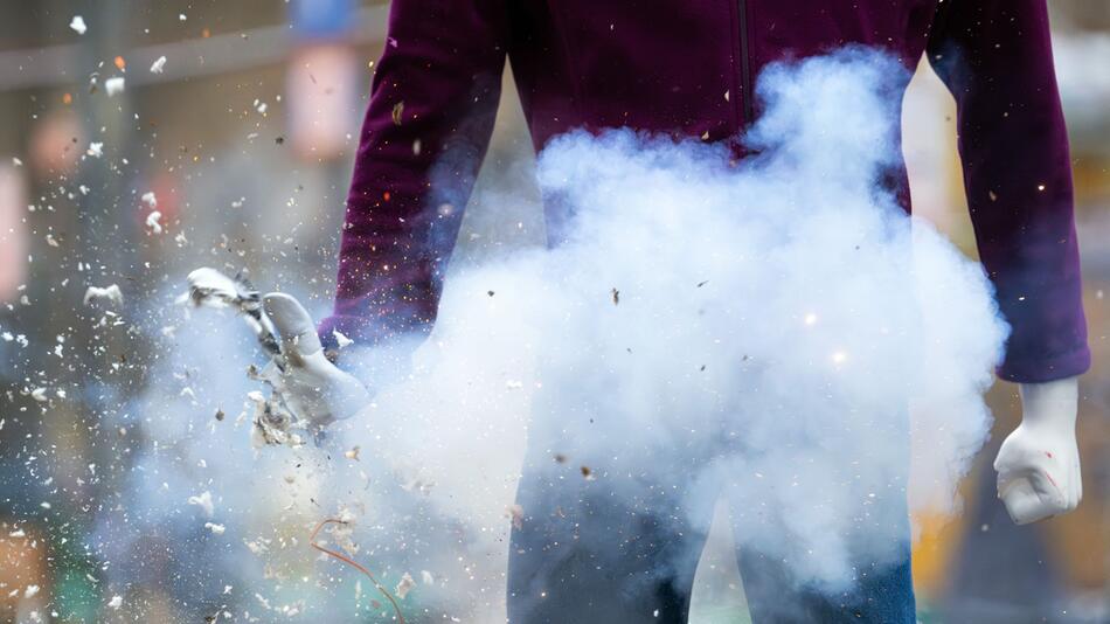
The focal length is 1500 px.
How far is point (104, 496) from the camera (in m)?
1.824
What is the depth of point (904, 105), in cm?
156.4
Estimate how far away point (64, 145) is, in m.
1.793
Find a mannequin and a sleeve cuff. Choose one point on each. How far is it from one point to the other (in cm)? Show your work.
Mannequin: pixel (1017, 462), depth ≈ 155.4 cm
Sleeve cuff: pixel (1046, 367), depth ≈ 154.5 cm
Gap across the image ≈ 10.2 cm
Depth gap = 155.4 - 154.5 = 0.9 cm
Total distance = sqrt(gap across the image^2 + depth gap^2) = sqrt(10.2^2 + 0.9^2) = 10.2 cm
